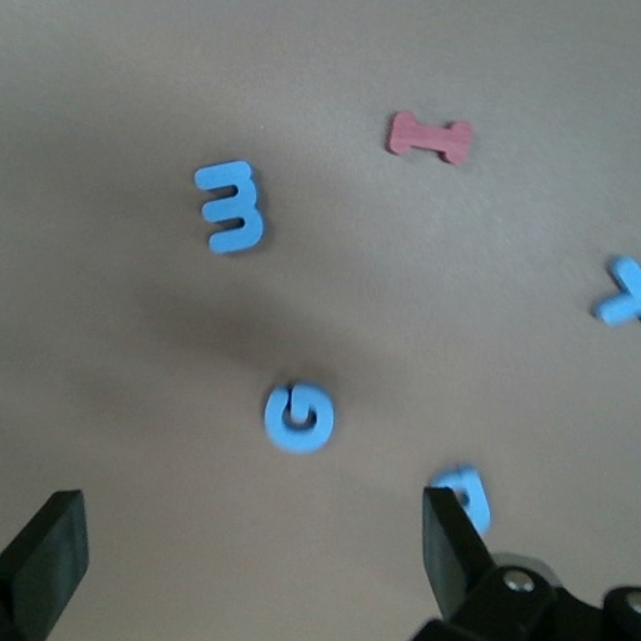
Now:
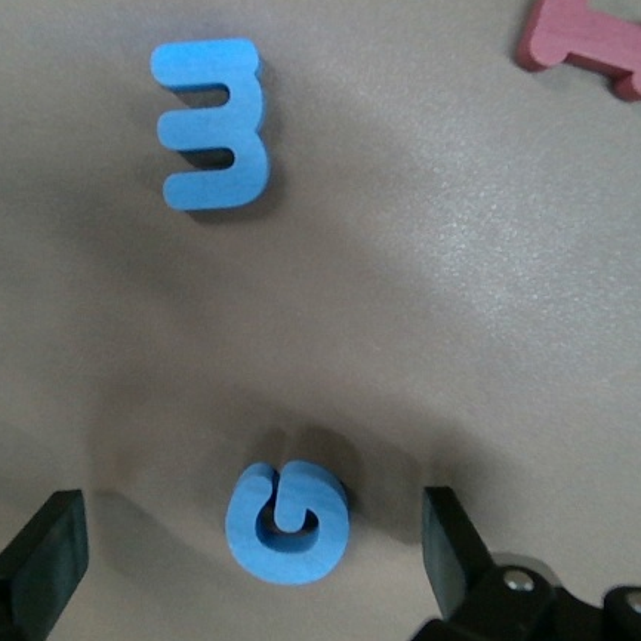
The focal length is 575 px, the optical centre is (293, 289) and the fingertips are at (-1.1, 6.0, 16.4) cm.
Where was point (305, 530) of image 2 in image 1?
[309, 421]
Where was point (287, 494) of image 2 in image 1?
[297, 400]
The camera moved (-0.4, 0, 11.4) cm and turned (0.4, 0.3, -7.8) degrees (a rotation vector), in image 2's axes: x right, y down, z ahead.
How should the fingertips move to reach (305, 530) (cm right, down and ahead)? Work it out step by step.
In image 1: (309, 421)
Lens distortion: small
Without the rotation = (309, 421) rotated by (-0.4, -0.3, 7.8) degrees = (288, 426)
Disparity in y = 426 - 530 = -104 px
Pixels from centre = 426 - 289 = 137 px
Depth = (focal length · move down - pixels from centre · move ahead) / disparity = (575 · 0 - 137 · 11.4) / (-104) = (0 - 1561.8) / (-104) = -1561.8 / (-104) = 15.0 cm
Right of the camera = (x - centre x) · depth / focal length = (305 - 293) · 15.0 / 575 = 0.3 cm
Down from the camera = (y - centre y) · depth / focal length = (530 - 289) · 15.0 / 575 = 6.3 cm
Offset = (right, down, depth) - fingertips = (0.3, 6.3, 15.0) - (-1.1, 6.0, 16.4) = (1.4, 0.3, -1.4) cm
If I closed now, would that point be between the fingertips? yes
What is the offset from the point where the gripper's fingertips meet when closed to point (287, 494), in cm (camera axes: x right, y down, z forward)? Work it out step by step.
In image 1: (297, 400)
Lens distortion: small
Without the rotation = (297, 400) rotated by (-0.4, -0.3, 7.8) degrees = (279, 403)
Disparity in y = 403 - 494 = -91 px
Pixels from centre = 403 - 289 = 114 px
Depth = (focal length · move down - pixels from centre · move ahead) / disparity = (575 · 0 - 114 · 11.4) / (-91) = (0 - 1299.6) / (-91) = -1299.6 / (-91) = 14.3 cm
Right of the camera = (x - centre x) · depth / focal length = (287 - 293) · 14.3 / 575 = -0.1 cm
Down from the camera = (y - centre y) · depth / focal length = (494 - 289) · 14.3 / 575 = 5.1 cm
Offset = (right, down, depth) - fingertips = (-0.1, 5.1, 14.3) - (-1.1, 6.0, 16.4) = (1.0, -0.9, -2.1) cm
If I closed now, would that point be between the fingertips? maybe
